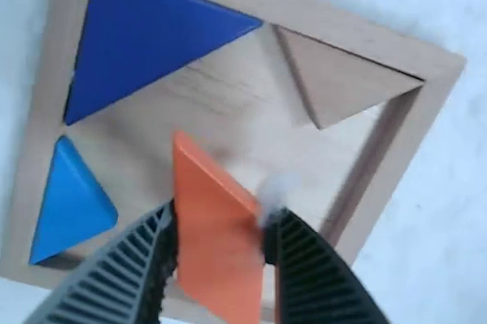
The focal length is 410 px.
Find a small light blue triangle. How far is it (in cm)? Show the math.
Location: (71, 203)
Opposite edges: (43, 199), (117, 216)
Span in the image = √((117 − 43)² + (216 − 199)²) = 76 px
True span ≈ 2.5 cm
Depth = focal length × true span ÷ span in the image = 410 × 2.5 ÷ 76 = 13.5 cm
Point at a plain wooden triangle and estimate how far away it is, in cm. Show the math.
Location: (333, 79)
Opposite edges: (319, 128), (348, 53)
Span in the image = √((348 − 319)² + (128 − 53)²) = 80 px
True span ≈ 2.5 cm
Depth = focal length × true span ÷ span in the image = 410 × 2.5 ÷ 80 = 12.8 cm
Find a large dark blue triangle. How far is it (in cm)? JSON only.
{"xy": [150, 28], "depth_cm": 12.0}
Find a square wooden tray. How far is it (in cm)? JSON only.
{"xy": [434, 98], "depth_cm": 13.3}
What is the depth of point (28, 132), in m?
0.131
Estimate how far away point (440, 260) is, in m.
0.164
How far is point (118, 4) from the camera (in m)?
0.117
